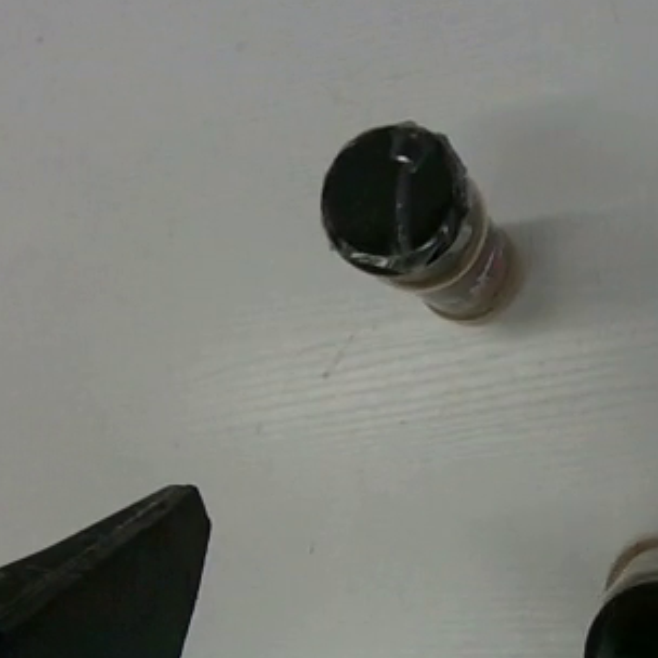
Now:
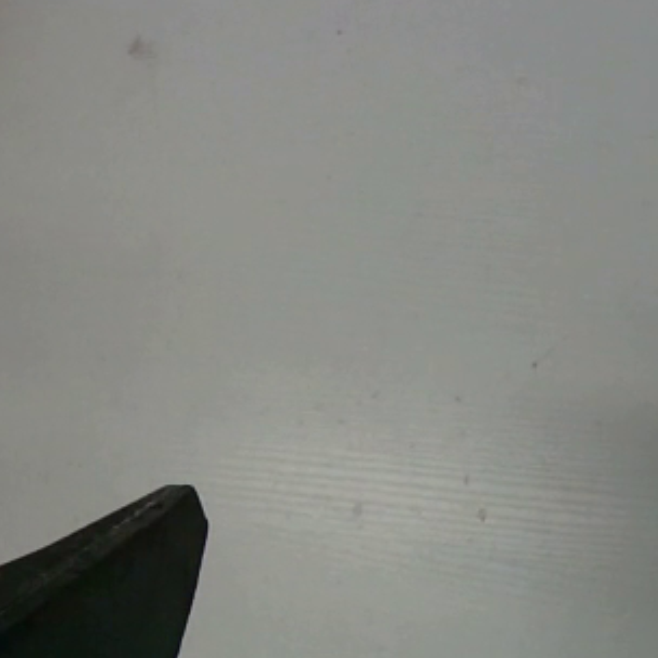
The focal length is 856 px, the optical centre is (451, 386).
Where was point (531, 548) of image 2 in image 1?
[364, 571]
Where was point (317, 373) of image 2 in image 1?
[115, 435]
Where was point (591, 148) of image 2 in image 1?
[332, 109]
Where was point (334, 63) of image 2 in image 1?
[43, 79]
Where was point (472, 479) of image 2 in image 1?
[292, 512]
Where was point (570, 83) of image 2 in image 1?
[293, 35]
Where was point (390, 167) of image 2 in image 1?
[130, 188]
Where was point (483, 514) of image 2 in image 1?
[310, 545]
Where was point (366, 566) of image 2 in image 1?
[212, 622]
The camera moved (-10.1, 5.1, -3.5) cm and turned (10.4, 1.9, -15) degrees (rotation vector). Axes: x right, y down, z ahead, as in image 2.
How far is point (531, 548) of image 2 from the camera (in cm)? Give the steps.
In image 1: (364, 571)
Lens distortion: small
Corrected for the turn = (364, 571) rotated by (-10.4, -1.9, 15) degrees = (261, 706)
Disparity in x = 261 - 531 = -270 px
Pixels from centre = 261 - 451 = -190 px
Depth = (focal length · move right - pixels from centre · move ahead) / disparity = (856 · (-10.1) - (-190) · (-3.5)) / (-270) = (-8645.6 - 665) / (-270) = -9310.6 / (-270) = 34.5 cm
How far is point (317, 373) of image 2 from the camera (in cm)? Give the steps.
In image 1: (115, 435)
Lens distortion: small
Corrected for the turn = (115, 435) rotated by (-10.4, -1.9, 15) degrees = (54, 498)
Disparity in x = 54 - 317 = -263 px
Pixels from centre = 54 - 451 = -397 px
Depth = (focal length · move right - pixels from centre · move ahead) / disparity = (856 · (-10.1) - (-397) · (-3.5)) / (-263) = (-8645.6 - 1389.5) / (-263) = -10035.1 / (-263) = 38.2 cm
